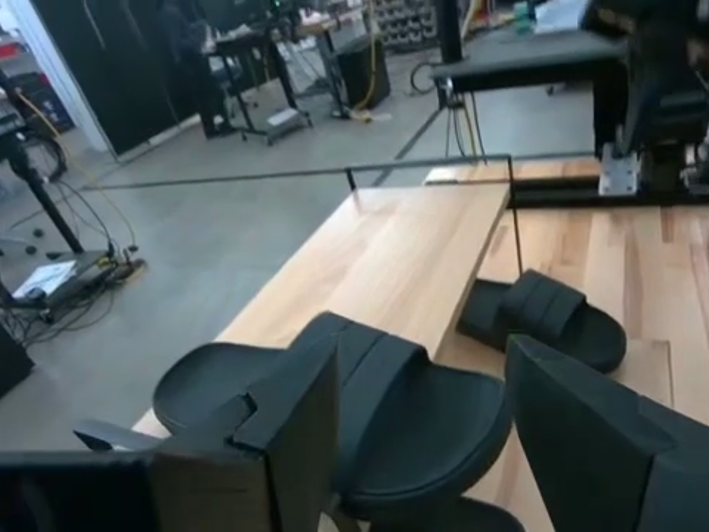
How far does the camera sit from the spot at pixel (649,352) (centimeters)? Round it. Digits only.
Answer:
50
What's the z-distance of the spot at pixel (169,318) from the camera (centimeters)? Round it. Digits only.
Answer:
262
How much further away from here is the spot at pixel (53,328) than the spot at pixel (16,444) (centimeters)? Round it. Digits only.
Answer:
78
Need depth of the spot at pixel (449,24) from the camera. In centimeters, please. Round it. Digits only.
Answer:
112
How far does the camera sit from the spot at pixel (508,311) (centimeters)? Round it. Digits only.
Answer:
50
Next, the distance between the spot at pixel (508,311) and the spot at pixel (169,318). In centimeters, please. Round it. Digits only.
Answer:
243
